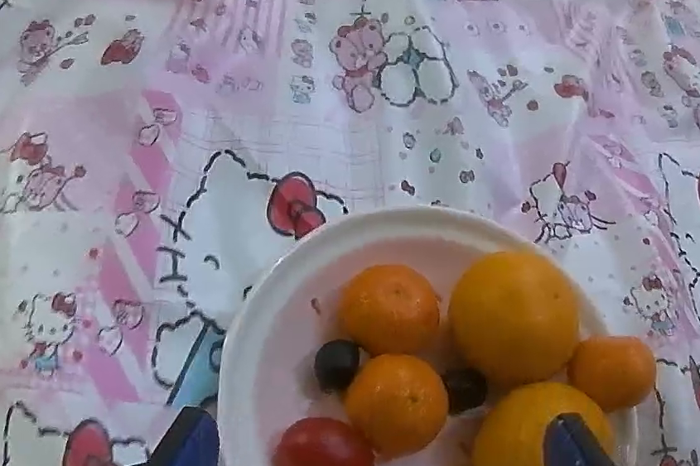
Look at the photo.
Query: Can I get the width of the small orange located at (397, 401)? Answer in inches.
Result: 1.5
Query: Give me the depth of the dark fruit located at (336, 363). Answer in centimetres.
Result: 21.6
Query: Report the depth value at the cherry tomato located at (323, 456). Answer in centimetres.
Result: 18.9
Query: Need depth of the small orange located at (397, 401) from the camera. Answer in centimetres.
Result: 19.9
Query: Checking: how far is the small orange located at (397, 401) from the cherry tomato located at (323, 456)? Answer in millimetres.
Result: 37
